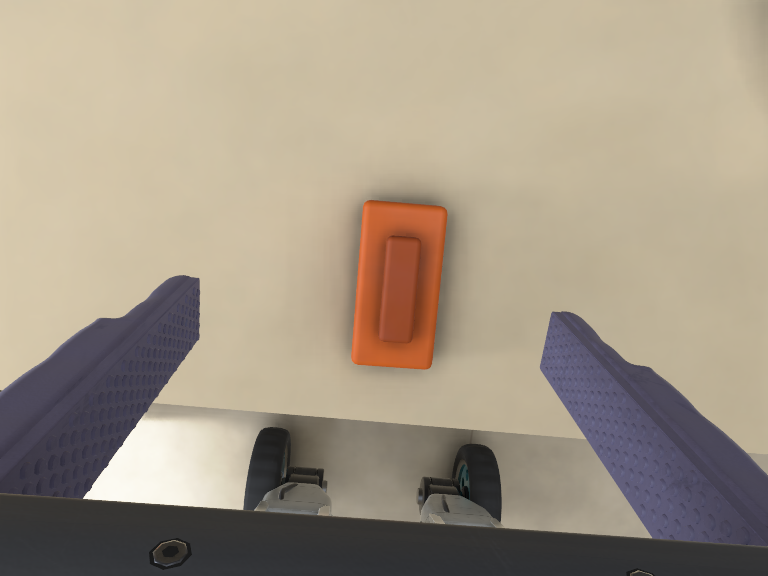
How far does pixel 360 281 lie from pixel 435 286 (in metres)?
0.04

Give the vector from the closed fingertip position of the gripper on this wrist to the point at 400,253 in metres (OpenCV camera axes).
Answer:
(0.011, -0.031, 0.077)

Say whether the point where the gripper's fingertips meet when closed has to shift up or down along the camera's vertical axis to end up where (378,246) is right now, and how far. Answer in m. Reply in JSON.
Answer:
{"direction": "up", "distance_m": 0.035}

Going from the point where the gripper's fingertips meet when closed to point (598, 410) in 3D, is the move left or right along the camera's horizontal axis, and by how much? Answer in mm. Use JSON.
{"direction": "right", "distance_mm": 66}

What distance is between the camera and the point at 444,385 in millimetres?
331

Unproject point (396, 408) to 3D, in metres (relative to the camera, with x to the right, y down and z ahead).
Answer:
(0.007, 0.072, 0.332)

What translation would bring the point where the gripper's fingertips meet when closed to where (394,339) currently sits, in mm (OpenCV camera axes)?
(9, 13, 84)

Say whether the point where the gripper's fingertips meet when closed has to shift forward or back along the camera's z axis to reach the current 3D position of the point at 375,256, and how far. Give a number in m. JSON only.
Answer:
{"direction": "forward", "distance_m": 0.087}

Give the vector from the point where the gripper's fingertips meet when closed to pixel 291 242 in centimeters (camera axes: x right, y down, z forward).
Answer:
(-4.9, -3.9, 10.6)

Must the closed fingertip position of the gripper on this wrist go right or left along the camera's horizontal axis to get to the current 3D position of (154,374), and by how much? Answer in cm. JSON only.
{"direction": "left", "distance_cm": 6.3}

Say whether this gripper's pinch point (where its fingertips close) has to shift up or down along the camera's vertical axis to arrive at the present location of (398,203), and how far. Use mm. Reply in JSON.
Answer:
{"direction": "up", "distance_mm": 58}

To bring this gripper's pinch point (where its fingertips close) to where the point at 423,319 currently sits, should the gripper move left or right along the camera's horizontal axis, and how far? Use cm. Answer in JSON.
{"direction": "right", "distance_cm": 2.4}

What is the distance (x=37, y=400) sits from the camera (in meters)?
0.11

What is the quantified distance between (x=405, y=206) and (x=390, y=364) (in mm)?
86

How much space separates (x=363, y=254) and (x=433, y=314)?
0.05 metres

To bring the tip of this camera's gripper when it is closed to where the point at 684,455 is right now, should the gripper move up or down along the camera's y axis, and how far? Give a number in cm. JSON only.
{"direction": "down", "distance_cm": 2.3}

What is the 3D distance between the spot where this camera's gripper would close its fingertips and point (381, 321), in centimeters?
8.4

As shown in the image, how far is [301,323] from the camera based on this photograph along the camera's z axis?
0.32m

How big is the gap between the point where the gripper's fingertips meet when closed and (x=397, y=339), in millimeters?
86

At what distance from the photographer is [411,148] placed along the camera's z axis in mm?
307
